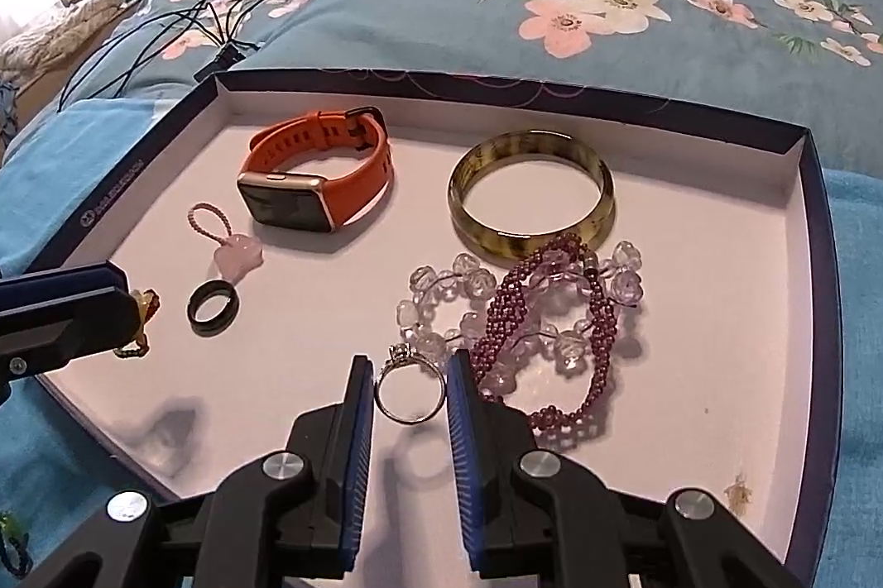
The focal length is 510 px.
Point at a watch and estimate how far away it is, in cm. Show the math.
Position in the image: (295, 201)
Edge pixels: (237, 179), (391, 166)
Size in the image = √((391 − 237)² + (179 − 166)²) = 155 px
Physical size ≈ 6.3 cm
Depth = focal length × physical size ÷ size in the image = 510 × 6.3 ÷ 155 = 20.7 cm
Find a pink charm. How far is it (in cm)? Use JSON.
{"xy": [240, 253], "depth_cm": 19.8}
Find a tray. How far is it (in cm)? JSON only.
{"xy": [727, 361], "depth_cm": 12.8}
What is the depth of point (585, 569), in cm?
5.5
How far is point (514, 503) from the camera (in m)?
0.074
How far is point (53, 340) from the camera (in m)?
0.108
